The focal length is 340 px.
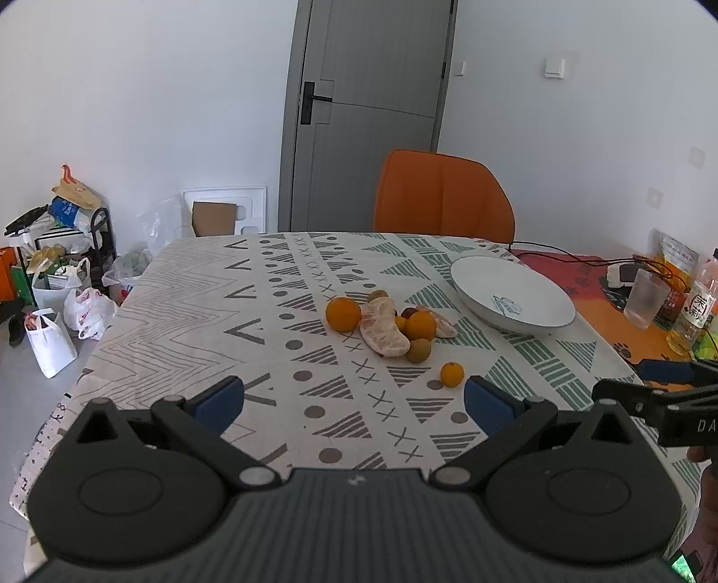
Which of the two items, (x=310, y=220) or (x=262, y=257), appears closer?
(x=262, y=257)

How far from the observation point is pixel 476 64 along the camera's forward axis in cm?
131.2

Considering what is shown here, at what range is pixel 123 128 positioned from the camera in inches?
49.36

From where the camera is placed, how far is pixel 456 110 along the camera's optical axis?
1552mm

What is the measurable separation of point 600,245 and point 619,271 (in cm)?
31.4

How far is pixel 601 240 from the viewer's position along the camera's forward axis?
2.811ft

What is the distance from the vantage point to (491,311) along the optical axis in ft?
1.29

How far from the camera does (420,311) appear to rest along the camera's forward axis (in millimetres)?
379

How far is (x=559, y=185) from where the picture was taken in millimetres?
1002

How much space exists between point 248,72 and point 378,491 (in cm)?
181.0

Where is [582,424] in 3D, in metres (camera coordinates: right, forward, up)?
(0.060, 0.069, -0.033)

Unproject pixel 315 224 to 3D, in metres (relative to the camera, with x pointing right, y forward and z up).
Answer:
(-0.229, 1.855, 0.428)

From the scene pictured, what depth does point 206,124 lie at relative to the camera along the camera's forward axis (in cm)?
140.9

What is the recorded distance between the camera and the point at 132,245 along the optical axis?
62.57 inches

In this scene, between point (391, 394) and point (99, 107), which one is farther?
point (99, 107)

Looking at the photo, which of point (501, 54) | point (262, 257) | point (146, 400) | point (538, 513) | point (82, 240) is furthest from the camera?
point (82, 240)

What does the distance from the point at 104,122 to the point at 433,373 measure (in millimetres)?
1924

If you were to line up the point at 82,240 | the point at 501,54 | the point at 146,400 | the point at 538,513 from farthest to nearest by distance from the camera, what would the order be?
1. the point at 82,240
2. the point at 501,54
3. the point at 146,400
4. the point at 538,513

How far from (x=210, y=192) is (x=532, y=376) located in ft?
5.59

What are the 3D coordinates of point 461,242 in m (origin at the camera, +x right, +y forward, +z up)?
(0.229, 0.694, 0.123)

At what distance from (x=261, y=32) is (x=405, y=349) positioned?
172.2 centimetres

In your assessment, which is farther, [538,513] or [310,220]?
[310,220]

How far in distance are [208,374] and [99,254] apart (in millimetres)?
1641
